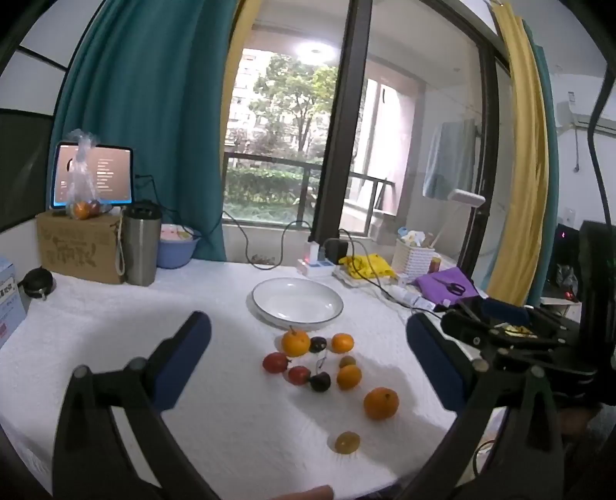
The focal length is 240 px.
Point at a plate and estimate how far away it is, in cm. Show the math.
Location: (307, 304)
Opposite edges: (252, 299), (343, 307)
Size in pixels = √((343 − 252)² + (307 − 299)²) = 91 px
True size ≈ 17.3 cm
Distance from the camera = focal length × true size ÷ size in pixels = 240 × 17.3 ÷ 91 = 45.6 cm
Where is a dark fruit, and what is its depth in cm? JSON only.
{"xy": [274, 363], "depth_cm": 28.0}
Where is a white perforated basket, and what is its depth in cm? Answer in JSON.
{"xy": [411, 261], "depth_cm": 63.6}
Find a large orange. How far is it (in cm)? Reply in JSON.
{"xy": [381, 403], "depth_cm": 21.8}
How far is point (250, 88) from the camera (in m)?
0.604
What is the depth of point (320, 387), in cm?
26.0
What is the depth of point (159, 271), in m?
0.481
